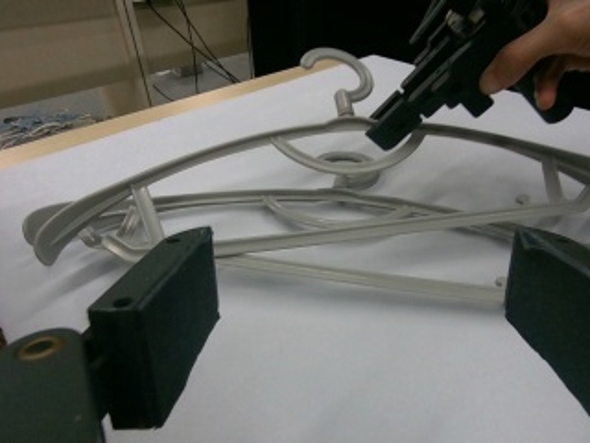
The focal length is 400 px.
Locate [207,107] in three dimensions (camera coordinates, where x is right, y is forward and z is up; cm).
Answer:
(-10.9, 51.5, 14.3)

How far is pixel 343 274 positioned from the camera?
0.253 m

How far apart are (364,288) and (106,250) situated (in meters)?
0.175

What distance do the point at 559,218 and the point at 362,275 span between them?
0.626ft

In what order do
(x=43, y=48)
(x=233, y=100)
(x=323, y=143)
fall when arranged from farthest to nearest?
(x=43, y=48)
(x=233, y=100)
(x=323, y=143)

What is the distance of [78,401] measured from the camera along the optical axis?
0.178 feet

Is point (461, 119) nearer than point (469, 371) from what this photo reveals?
No

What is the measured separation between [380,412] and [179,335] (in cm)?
15.1

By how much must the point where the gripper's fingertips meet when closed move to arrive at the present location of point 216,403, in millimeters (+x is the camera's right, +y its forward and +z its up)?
(-58, 92, -84)

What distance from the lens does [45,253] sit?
0.286m

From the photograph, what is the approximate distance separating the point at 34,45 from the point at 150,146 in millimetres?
1308

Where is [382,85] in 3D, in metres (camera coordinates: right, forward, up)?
(0.125, 0.556, 0.192)

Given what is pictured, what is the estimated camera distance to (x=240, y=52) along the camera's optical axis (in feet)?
6.038

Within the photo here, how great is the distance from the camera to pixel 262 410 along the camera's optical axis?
20.0 cm

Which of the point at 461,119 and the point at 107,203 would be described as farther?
the point at 461,119

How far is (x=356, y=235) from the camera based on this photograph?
287 mm

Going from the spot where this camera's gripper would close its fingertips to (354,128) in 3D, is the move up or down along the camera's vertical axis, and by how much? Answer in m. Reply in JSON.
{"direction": "up", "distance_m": 0.081}

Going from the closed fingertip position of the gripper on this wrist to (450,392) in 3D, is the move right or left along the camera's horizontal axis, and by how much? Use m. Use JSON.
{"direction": "right", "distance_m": 0.061}

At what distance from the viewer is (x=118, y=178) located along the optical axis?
38.5cm

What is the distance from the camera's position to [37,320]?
252mm

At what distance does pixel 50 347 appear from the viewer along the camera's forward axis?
0.067 meters

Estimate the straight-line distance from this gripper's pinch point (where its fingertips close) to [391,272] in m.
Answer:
0.169

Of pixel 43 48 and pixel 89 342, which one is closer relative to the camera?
pixel 89 342

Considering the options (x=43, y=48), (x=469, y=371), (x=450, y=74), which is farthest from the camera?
(x=43, y=48)

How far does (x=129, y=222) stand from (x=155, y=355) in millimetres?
260

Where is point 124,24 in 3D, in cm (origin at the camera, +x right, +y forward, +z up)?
(-62.3, 152.3, 72.3)

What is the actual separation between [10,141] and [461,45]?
2.177m
